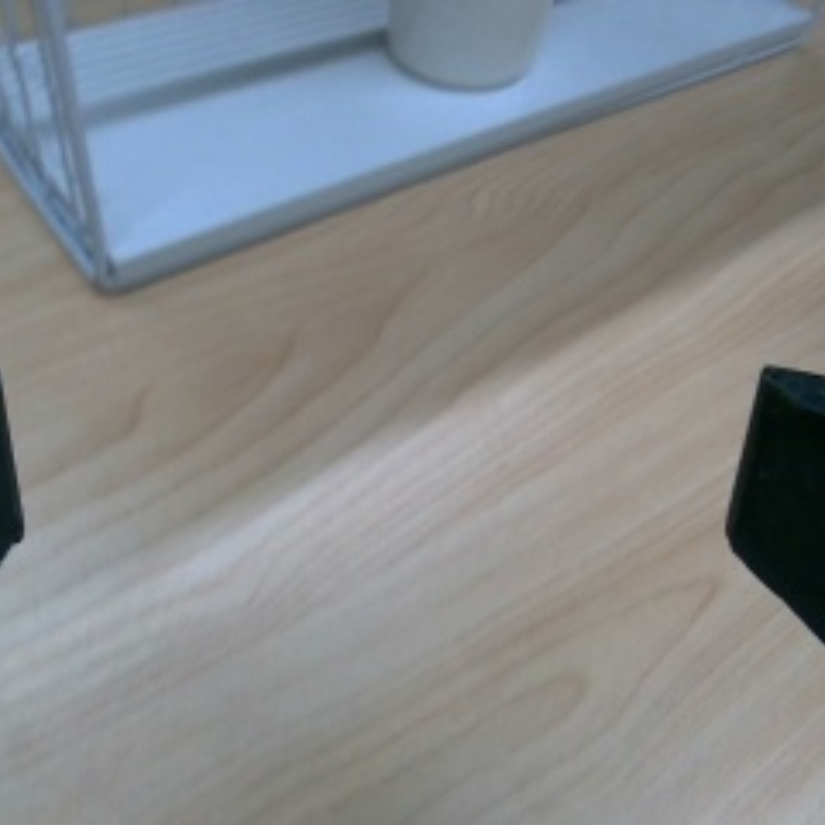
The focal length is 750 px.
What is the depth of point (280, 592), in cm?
18.6
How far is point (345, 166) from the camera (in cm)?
27.3
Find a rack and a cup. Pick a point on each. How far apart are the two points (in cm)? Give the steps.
Rack: at (111, 156), depth ≈ 26.9 cm
Cup: at (469, 39), depth ≈ 29.1 cm
Gap in the image plane ≈ 14.4 cm
Depth gap = 29.1 - 26.9 = 2.2 cm
Straight-line distance = sqrt(gap in the image plane^2 + depth gap^2) = sqrt(14.4^2 + 2.2^2) = 14.6 cm
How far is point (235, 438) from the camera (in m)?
0.213
